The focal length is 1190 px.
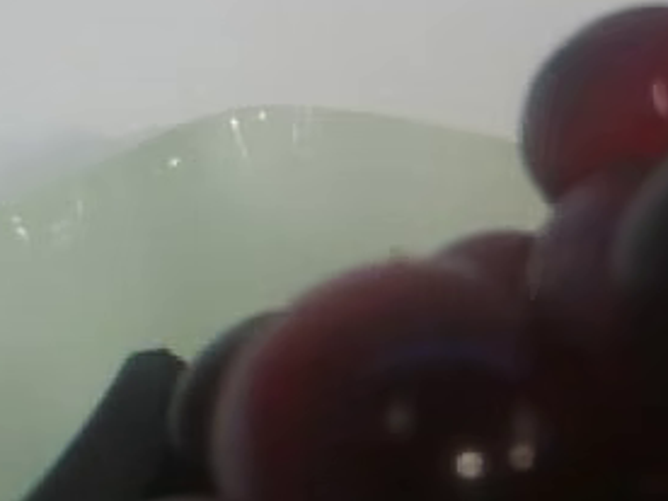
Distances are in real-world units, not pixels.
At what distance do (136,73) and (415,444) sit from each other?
25.8cm

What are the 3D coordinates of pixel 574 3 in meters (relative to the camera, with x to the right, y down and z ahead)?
(0.073, -0.075, 0.363)

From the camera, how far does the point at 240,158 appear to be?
250mm

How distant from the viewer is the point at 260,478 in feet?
0.252

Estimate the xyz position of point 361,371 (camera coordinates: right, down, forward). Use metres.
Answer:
(0.002, 0.007, 0.075)

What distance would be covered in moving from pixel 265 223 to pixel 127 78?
3.38 inches

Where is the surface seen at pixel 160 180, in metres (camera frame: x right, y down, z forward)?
(-0.035, -0.014, 0.241)

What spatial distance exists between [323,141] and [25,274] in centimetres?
7.0

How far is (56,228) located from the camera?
0.229 metres

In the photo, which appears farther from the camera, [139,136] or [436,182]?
[139,136]

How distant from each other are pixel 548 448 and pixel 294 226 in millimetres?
182

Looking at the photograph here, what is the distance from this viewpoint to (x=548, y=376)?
75mm

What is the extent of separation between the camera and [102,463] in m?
0.096

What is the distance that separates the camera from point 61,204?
0.753ft

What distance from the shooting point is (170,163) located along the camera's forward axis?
242 mm

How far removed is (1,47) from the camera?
31.3 cm

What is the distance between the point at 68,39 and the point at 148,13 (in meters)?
0.025

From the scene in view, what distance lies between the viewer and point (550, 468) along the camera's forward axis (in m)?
0.073

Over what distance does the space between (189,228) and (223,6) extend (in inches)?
4.39
